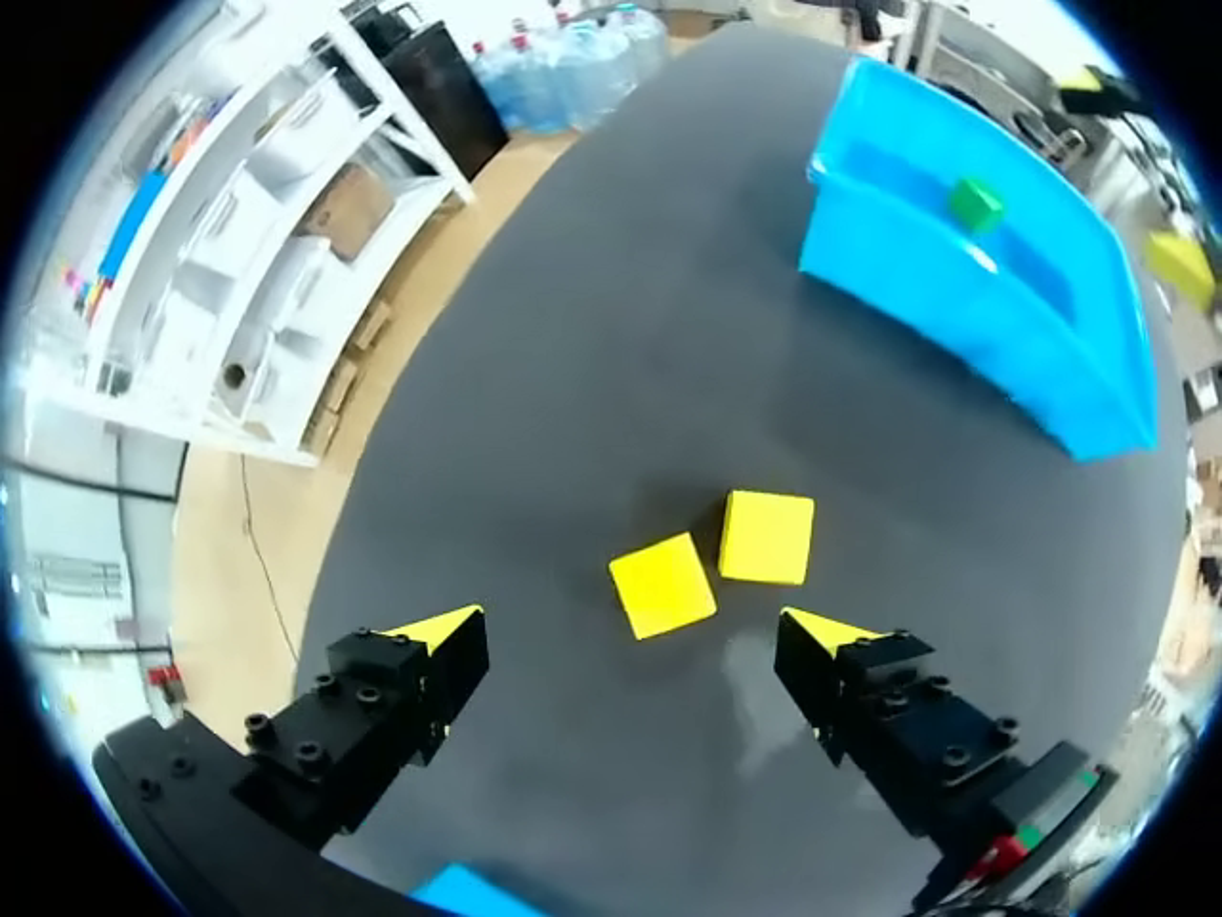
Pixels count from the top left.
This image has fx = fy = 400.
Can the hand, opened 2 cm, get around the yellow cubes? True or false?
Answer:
False.
